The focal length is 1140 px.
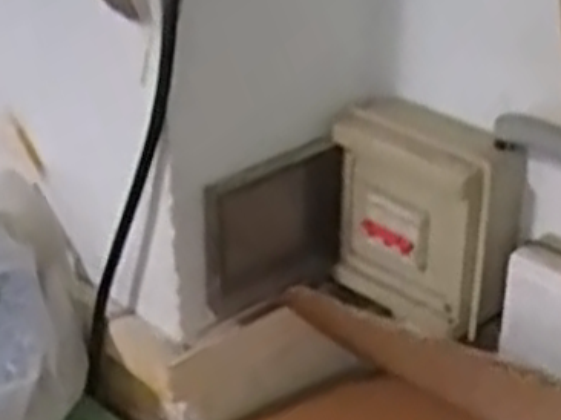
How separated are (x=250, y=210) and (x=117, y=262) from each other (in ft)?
0.350

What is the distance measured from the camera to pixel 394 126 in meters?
0.847

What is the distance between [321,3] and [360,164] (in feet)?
0.405

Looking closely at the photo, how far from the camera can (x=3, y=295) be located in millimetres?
809

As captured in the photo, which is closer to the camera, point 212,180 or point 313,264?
point 212,180

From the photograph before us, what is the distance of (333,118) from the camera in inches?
34.69

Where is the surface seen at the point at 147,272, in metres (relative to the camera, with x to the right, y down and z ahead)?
(-0.099, 0.046, 0.846)

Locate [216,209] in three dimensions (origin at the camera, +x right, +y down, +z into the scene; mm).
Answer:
(-46, -1, 826)

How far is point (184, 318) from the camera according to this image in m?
0.850

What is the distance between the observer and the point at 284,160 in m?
0.841

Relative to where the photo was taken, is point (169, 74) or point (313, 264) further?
point (313, 264)

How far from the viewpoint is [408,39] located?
2.944ft

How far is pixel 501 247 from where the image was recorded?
0.829 m

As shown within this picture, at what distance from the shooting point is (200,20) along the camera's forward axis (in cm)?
75.7

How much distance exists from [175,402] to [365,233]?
0.641 feet

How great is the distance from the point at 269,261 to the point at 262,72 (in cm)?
15.6

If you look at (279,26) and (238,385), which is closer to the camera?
(279,26)

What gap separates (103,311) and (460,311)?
0.272m

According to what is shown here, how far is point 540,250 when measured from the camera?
2.643 ft

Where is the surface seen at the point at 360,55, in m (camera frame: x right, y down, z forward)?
(0.061, -0.118, 0.875)

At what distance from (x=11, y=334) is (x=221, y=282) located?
0.533 feet
